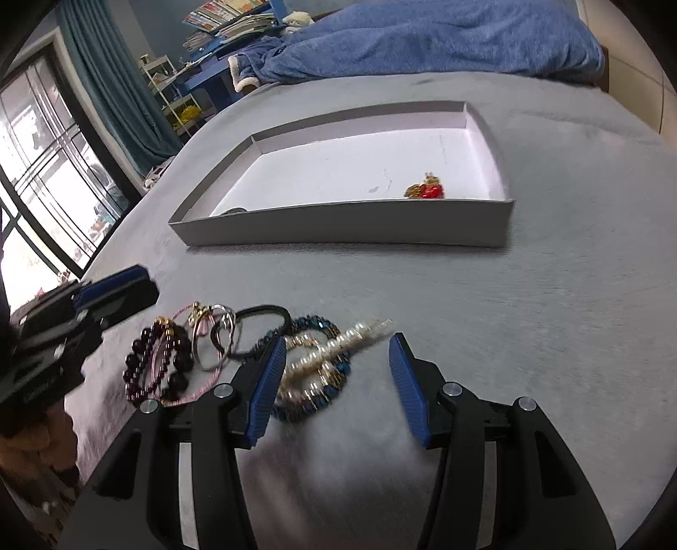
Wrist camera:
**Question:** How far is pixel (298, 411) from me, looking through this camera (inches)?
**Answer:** That's 4.6 in.

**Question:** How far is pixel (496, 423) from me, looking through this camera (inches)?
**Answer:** That's 2.4 in.

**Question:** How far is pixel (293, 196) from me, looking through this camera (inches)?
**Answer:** That's 9.4 in.

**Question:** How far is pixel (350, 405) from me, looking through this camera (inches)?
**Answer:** That's 4.5 in.

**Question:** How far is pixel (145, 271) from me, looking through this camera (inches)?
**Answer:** That's 5.3 in.

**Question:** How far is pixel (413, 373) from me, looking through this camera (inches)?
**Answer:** That's 3.4 in.

